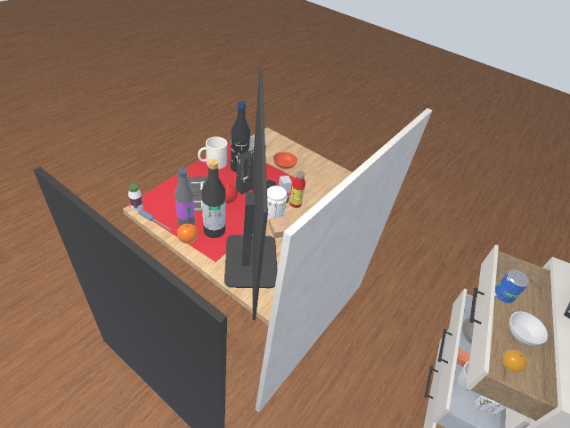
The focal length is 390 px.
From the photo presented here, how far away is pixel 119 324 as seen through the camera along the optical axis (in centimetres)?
139.1

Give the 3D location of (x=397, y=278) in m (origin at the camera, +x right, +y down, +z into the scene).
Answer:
(0.630, 0.361, 2.190)

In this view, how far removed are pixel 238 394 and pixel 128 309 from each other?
27.14 inches

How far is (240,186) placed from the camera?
5.021 feet

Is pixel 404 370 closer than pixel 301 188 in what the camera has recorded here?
No

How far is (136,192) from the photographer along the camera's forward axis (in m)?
1.372

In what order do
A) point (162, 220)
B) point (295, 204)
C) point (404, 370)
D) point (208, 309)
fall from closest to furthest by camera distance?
point (208, 309)
point (162, 220)
point (295, 204)
point (404, 370)

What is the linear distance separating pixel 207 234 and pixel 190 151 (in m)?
1.601

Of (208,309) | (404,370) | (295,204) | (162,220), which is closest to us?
(208,309)

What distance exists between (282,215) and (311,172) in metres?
0.335

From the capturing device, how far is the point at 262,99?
1049mm

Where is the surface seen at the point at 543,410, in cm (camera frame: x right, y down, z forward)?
(72.0, 54.7, 108.7)

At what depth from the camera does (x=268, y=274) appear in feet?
4.172

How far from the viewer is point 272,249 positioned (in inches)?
53.14

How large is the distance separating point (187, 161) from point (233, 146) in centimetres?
126.0

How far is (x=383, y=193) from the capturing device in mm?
1429

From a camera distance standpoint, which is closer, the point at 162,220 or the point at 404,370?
the point at 162,220

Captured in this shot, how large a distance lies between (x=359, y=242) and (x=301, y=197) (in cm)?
28.3

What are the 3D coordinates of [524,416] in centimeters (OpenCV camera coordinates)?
(70.8, 60.0, 115.7)

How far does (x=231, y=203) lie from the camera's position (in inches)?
59.23

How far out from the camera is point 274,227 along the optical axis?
1395 millimetres

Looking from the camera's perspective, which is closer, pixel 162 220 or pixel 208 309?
pixel 208 309

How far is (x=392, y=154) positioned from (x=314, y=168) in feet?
1.741
